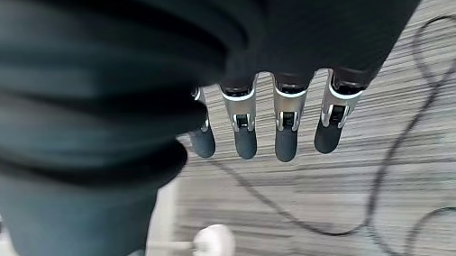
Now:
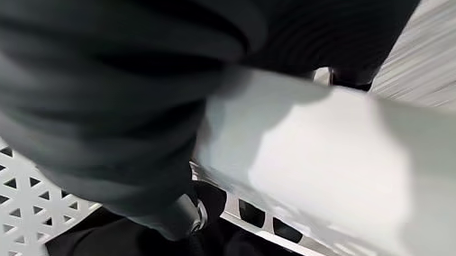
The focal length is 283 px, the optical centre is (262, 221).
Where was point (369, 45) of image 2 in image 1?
on the gripper
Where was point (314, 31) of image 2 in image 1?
on the gripper
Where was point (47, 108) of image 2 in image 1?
on the gripper
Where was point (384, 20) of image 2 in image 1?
on the gripper
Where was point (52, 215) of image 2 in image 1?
out of view
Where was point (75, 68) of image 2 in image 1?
on the gripper
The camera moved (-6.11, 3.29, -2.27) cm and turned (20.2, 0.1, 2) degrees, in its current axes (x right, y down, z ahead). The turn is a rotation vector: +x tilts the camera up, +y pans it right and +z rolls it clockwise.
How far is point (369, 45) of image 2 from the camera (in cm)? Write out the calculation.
In image 1: it moves with the camera, so can't triangulate
Depth ≈ 6.9 cm
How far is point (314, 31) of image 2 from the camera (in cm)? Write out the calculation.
In image 1: it moves with the camera, so can't triangulate
Depth ≈ 6.0 cm
